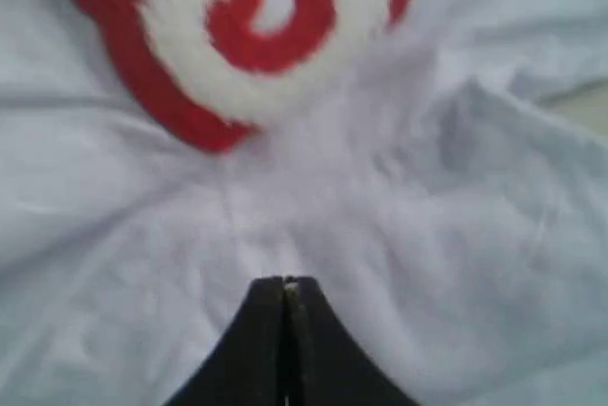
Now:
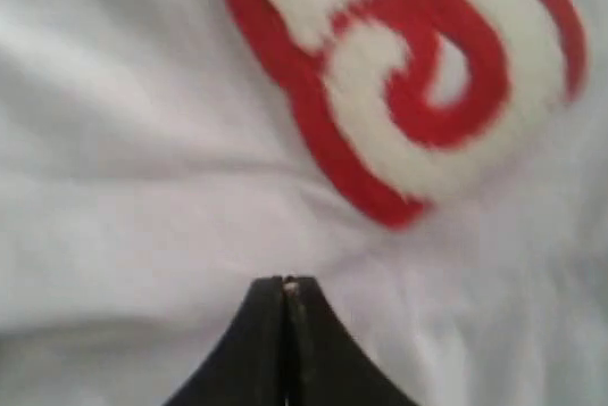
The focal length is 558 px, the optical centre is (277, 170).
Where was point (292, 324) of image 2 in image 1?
on the gripper
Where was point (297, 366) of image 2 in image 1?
on the gripper
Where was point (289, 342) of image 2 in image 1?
on the gripper
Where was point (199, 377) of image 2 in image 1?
on the gripper
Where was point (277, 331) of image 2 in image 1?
on the gripper
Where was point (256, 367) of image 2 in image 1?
on the gripper
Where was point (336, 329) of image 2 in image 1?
on the gripper
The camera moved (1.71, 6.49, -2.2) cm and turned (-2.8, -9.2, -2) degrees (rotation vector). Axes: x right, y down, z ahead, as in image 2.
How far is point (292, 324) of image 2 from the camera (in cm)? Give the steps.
In image 1: it moves with the camera, so can't triangulate
Estimated depth: about 9.5 cm
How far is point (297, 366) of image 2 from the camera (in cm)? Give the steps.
In image 1: it moves with the camera, so can't triangulate
Estimated depth: about 8.6 cm
